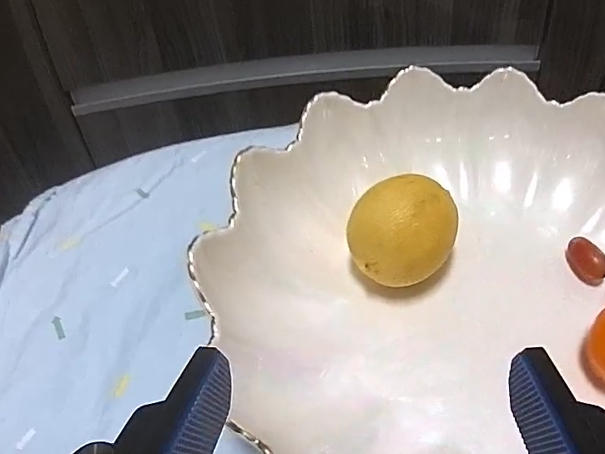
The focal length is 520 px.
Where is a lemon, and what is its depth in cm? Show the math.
Pixel: (405, 219)
Edge pixels: (361, 270), (443, 188)
Size in the image = √((443 - 361)² + (270 - 188)²) = 116 px
True size ≈ 5.7 cm
Depth = focal length × true size / size in the image = 520 × 5.7 / 116 = 25.6 cm
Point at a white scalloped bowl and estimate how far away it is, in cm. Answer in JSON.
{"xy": [373, 400], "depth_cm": 23.3}
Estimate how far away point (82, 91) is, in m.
0.536
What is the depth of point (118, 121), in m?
0.573
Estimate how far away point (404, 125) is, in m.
0.307
